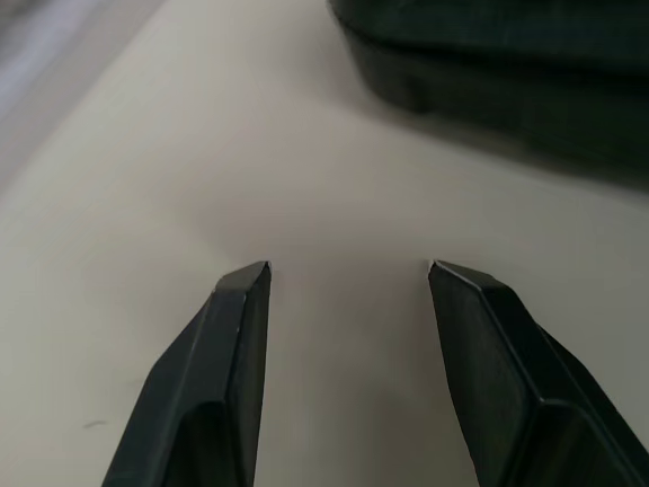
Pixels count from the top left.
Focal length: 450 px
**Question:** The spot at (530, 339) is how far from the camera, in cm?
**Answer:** about 6.6 cm

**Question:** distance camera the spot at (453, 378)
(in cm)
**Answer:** about 8.1 cm

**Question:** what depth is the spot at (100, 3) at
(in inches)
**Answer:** about 8.5 in

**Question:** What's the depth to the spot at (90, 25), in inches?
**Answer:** about 8.2 in

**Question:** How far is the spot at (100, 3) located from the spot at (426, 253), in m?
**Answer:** about 0.211 m

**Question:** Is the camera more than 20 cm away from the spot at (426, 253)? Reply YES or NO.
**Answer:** NO

